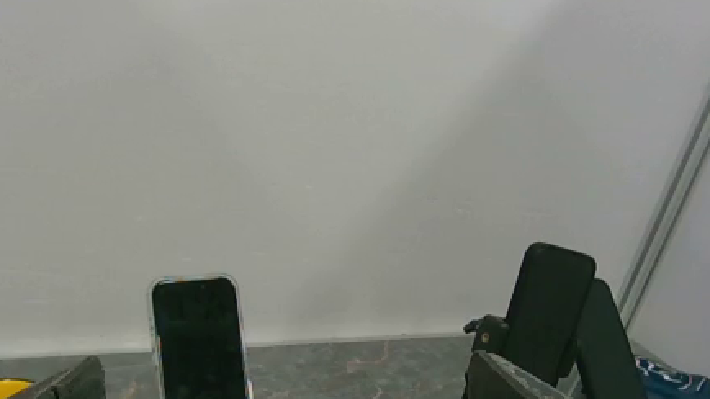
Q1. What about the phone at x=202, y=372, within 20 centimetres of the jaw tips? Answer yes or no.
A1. no

